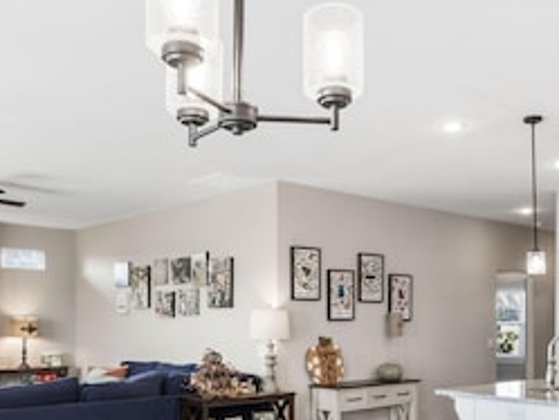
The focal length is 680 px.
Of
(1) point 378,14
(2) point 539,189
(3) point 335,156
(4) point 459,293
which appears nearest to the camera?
(1) point 378,14

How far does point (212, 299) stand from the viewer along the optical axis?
7.05 m

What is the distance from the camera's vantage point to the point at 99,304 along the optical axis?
9.18 meters

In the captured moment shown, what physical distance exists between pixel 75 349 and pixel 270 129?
5.99m

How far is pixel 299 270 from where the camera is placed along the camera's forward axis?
6.43 metres

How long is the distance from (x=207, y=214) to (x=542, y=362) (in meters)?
4.53

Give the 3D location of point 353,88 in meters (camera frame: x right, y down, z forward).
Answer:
(0.19, -0.29, 1.75)

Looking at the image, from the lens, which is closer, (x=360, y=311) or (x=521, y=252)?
(x=360, y=311)

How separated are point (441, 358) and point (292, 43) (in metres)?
5.20

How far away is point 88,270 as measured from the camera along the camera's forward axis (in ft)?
31.2

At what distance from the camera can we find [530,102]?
4.17m

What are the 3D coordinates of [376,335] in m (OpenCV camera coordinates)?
(1.03, 1.34, 6.99)

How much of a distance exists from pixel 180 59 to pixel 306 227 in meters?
5.12

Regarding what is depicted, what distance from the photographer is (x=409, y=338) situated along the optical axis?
23.9ft

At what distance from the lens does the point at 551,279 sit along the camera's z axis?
8.84 m

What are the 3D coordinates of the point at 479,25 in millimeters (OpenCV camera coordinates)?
(919, -819, 3187)

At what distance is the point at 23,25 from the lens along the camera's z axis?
11.0 ft

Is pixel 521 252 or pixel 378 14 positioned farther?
pixel 521 252

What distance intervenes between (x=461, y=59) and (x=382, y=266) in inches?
152

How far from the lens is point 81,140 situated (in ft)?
17.5

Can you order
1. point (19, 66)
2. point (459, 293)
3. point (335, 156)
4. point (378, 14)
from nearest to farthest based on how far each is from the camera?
point (378, 14), point (19, 66), point (335, 156), point (459, 293)

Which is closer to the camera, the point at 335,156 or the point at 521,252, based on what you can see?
the point at 335,156

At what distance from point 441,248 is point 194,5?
670 cm
